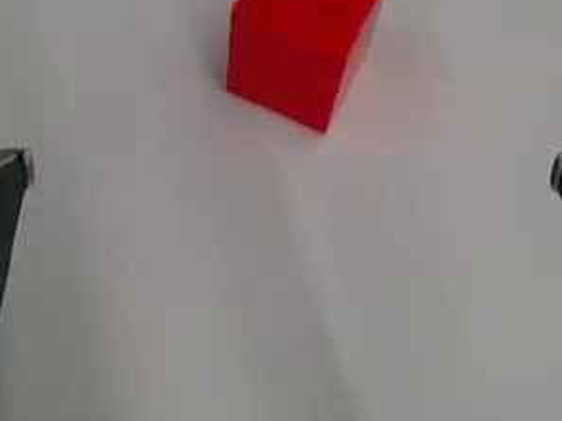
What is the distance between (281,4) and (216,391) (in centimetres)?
9.2

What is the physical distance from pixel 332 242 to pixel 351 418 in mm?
44

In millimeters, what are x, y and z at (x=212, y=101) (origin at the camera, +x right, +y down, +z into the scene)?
(-20, -31, 213)

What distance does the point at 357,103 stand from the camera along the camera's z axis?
0.218 metres

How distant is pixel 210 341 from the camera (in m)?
0.178

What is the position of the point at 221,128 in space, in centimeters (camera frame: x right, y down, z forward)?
(-1.7, -2.3, 20.9)

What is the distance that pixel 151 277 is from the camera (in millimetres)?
185

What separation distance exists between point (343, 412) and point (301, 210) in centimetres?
5.3

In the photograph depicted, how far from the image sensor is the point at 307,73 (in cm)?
18.9

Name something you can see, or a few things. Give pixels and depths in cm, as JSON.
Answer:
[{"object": "red cube", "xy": [307, 25], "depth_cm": 18.1}]

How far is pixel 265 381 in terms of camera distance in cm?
17.5

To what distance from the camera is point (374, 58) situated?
22.6cm

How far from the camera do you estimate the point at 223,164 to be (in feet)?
0.669

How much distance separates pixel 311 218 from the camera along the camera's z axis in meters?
0.198
